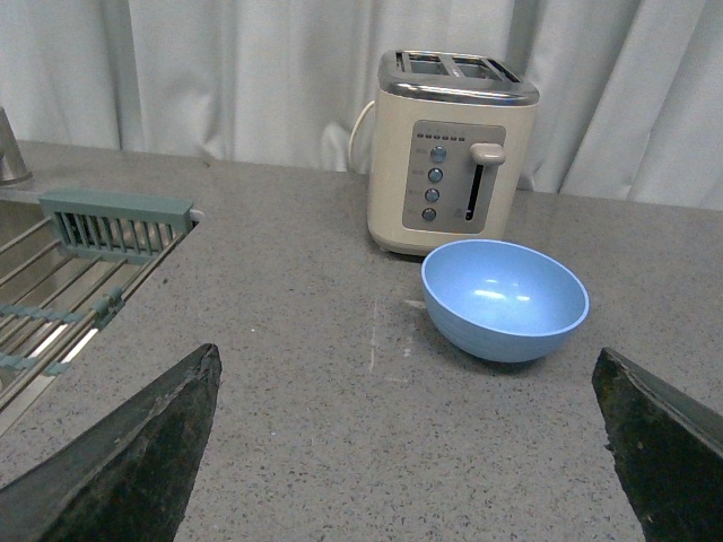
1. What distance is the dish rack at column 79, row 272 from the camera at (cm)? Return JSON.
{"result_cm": 58.2}
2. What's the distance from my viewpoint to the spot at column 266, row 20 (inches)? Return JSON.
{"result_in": 24.4}
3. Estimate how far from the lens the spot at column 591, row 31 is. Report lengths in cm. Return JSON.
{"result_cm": 56.9}
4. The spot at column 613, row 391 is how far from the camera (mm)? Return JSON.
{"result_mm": 91}
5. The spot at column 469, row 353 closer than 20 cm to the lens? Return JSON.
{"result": false}
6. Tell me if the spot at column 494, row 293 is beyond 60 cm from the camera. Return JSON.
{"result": false}
